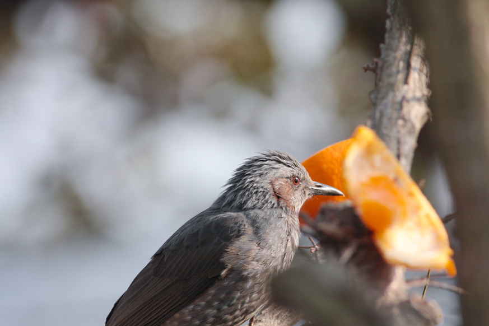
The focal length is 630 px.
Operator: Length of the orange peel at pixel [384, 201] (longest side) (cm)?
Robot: 9.0cm
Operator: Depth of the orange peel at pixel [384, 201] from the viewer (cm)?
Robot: 31.9cm
